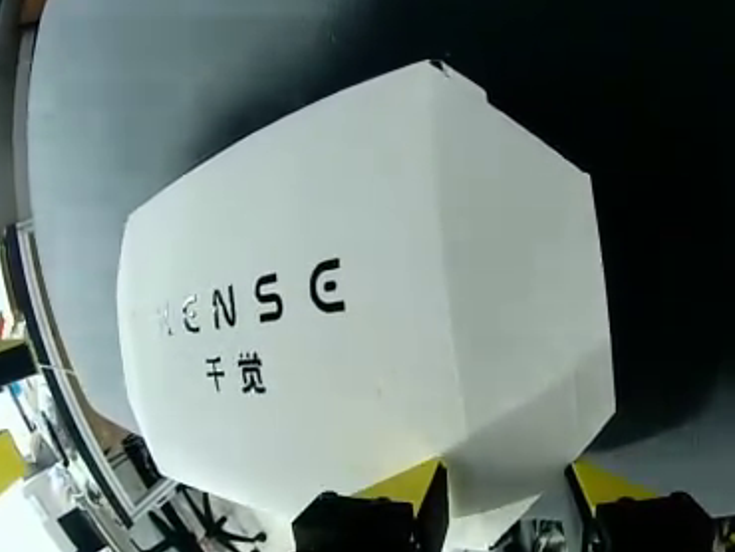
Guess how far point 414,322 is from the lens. ~9.8 cm
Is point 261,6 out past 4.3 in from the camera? Yes
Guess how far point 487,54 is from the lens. ~13.2 cm
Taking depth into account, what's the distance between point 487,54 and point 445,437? ~12.7 cm
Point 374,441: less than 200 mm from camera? Yes
